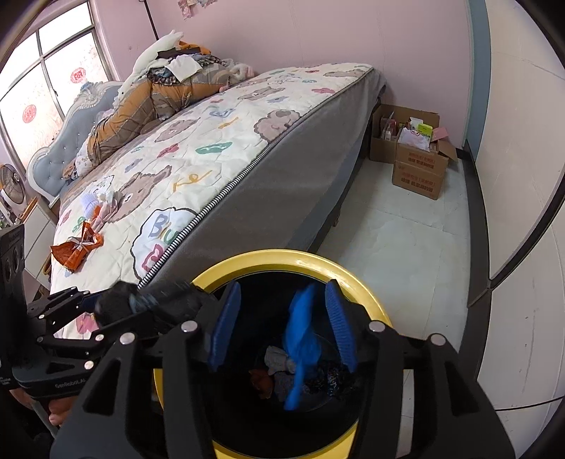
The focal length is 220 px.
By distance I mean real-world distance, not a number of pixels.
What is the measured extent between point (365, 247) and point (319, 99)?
0.601 meters

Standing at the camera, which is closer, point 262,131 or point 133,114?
point 262,131

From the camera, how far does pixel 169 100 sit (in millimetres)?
1164

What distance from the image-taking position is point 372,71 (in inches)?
36.39

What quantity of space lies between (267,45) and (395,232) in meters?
1.639

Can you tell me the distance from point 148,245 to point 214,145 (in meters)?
0.294

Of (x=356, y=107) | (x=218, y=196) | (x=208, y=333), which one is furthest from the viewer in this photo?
(x=356, y=107)

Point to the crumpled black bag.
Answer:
(141, 304)

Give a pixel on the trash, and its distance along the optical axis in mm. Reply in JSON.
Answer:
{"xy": [279, 360], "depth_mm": 377}

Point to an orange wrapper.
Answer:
[76,247]

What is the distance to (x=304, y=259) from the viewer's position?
0.837ft

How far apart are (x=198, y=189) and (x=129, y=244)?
6.34 inches

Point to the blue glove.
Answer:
[300, 339]

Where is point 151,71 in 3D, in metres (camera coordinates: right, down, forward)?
(-0.996, -1.192, 1.072)

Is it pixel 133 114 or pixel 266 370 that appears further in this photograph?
pixel 133 114

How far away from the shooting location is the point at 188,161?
451 millimetres

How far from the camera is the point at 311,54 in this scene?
1.182 m

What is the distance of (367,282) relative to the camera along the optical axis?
2.495 feet

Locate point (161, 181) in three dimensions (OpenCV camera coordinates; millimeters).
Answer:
(-272, -106, 421)

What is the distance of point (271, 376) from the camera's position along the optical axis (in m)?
0.366

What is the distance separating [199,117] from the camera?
2.574 ft
